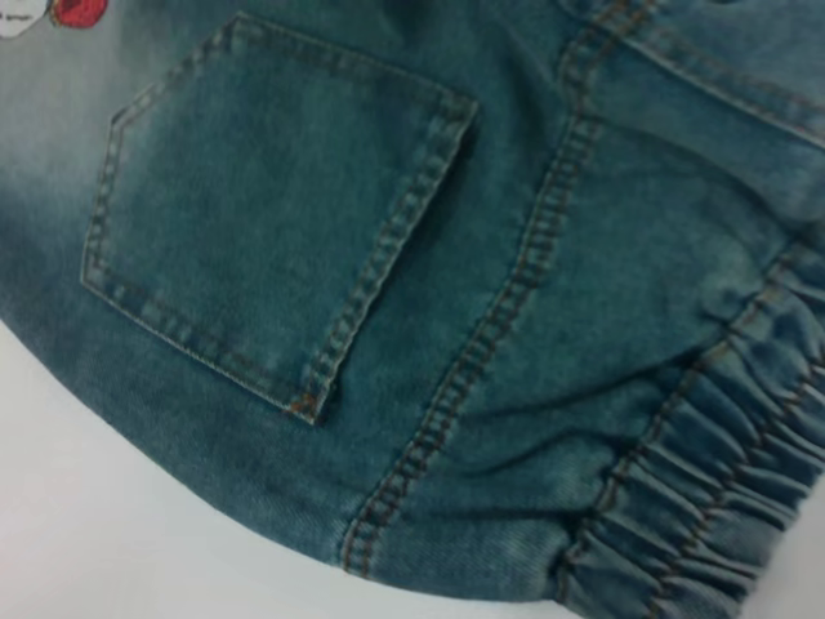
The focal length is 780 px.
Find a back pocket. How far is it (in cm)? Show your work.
Pixel: (271, 177)
Edge pixels: (174, 346), (332, 45)
Apparent size = √((332 - 174)² + (346 - 45)²) = 340 px
True size ≈ 11.9 cm
Distance = focal length × true size / apparent size = 780 × 11.9 / 340 = 27.3 cm
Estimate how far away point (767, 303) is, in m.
0.213
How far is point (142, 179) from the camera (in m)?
0.294
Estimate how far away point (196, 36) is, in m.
0.299
